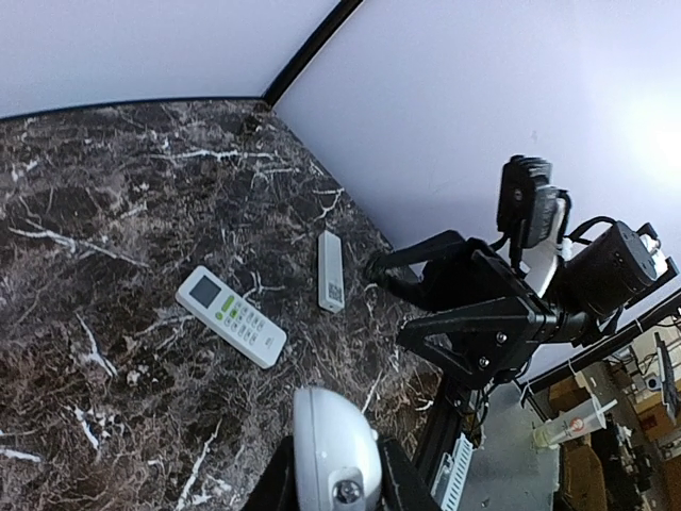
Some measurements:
[request] Is the surface at x=291, y=34 nearer to the point the photo was taken from than the long white remote at x=335, y=452? Answer in JSON.
[reply] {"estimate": false}
[request] what's the real distance the long white remote at x=335, y=452 to the surface at x=29, y=375
Measure in centimeters. Answer in JSON.
[reply] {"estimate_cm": 32}
[request] Find the distance between the surface at x=185, y=318 and the camera. Measure in centimeters. Answer in JSON.
[reply] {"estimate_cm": 38}
[request] What's the distance from my viewpoint to the surface at x=144, y=400 (centimeters)? Answer in JSON.
[reply] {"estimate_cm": 29}
[request] Which sits in front relative to the camera, the surface at x=391, y=393 or the surface at x=260, y=185? Answer in JSON.
[reply] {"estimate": "surface at x=391, y=393"}
[request] How far does the surface at x=309, y=89 lie from the point of view of this shot (centimeters)? Answer in JSON.
[reply] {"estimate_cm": 85}
[request] Quick check: how far is the surface at x=144, y=400 from the surface at x=309, y=89 (centimeters)? Answer in JSON.
[reply] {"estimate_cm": 79}
